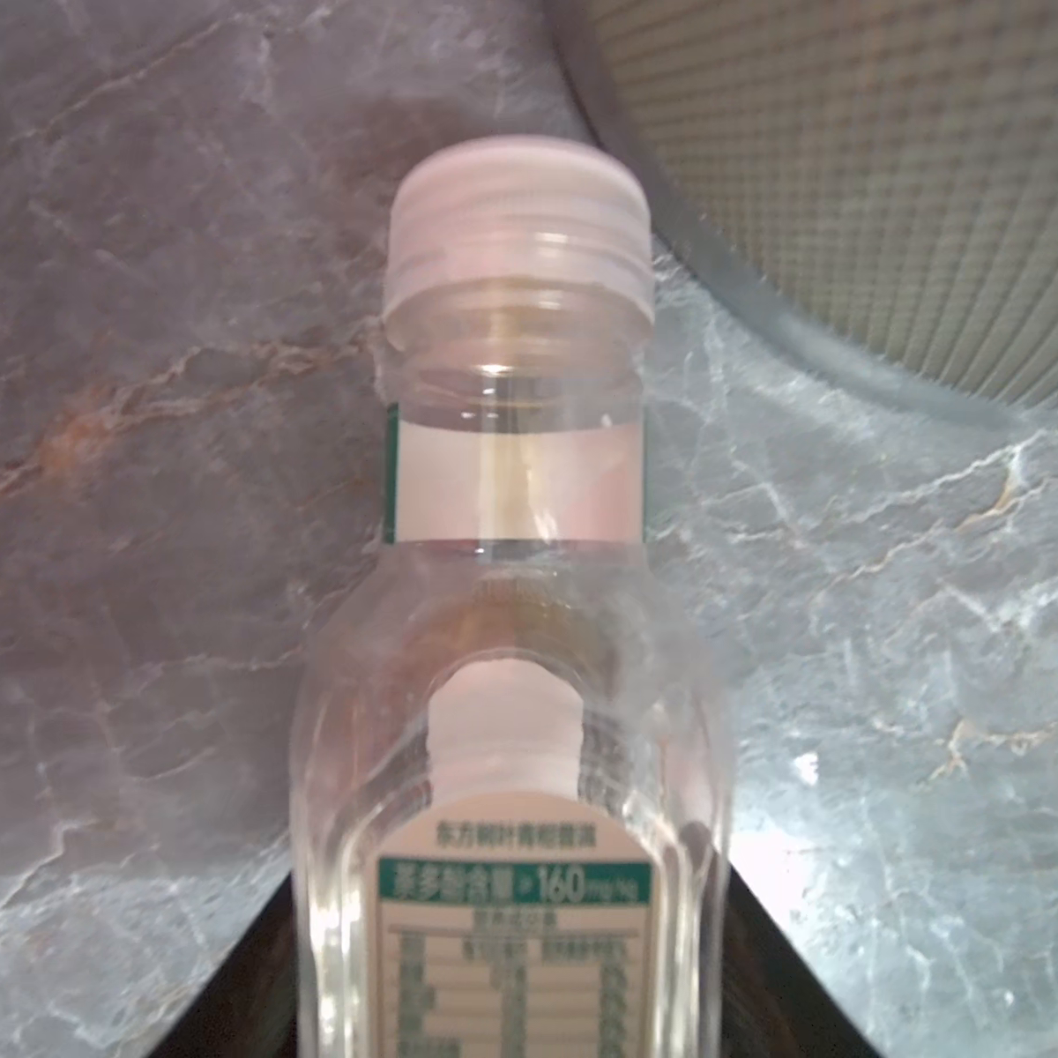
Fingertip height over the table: 3.0 centimetres.
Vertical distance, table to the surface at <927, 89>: 5.7 centimetres.
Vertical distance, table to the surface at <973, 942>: 0.0 centimetres.
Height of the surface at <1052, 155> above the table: 6.1 centimetres.
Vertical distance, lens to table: 12.4 centimetres.
